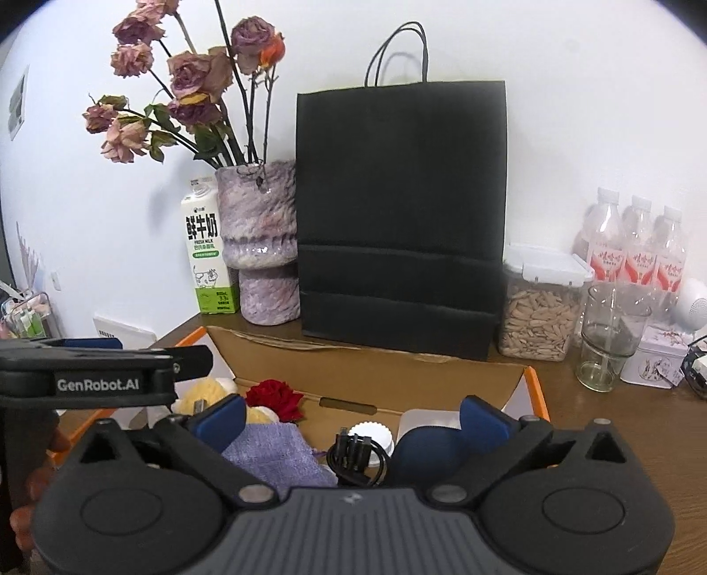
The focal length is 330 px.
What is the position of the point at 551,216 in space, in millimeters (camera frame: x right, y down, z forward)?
(283, -148, 396)

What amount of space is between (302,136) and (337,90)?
7.4cm

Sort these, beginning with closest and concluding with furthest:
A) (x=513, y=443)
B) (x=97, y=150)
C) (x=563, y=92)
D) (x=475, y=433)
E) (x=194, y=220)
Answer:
(x=513, y=443), (x=475, y=433), (x=563, y=92), (x=194, y=220), (x=97, y=150)

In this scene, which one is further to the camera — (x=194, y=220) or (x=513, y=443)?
(x=194, y=220)

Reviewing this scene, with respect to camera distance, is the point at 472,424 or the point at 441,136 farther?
the point at 441,136

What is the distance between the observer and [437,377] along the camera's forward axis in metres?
0.283

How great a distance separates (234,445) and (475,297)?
30.0 cm

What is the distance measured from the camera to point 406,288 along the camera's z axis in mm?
397

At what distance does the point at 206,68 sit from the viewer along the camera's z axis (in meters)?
0.260

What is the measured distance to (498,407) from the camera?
27.9 cm

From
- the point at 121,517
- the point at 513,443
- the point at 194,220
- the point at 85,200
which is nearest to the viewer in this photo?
the point at 121,517

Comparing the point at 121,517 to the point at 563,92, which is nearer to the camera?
the point at 121,517

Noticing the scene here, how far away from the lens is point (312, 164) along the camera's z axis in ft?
1.221

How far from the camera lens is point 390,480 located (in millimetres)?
170

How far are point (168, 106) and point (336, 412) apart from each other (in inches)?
15.88

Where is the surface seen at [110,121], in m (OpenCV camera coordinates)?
(-0.416, -0.336, 0.365)

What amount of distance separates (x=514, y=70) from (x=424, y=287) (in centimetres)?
34.4

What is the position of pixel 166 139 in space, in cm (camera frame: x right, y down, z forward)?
(-27.4, -26.3, 36.8)

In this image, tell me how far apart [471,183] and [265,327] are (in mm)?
360

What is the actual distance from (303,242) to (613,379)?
43.6 cm

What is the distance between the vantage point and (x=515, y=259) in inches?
13.90

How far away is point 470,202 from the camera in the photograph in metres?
0.322

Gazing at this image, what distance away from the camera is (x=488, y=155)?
29.0 centimetres
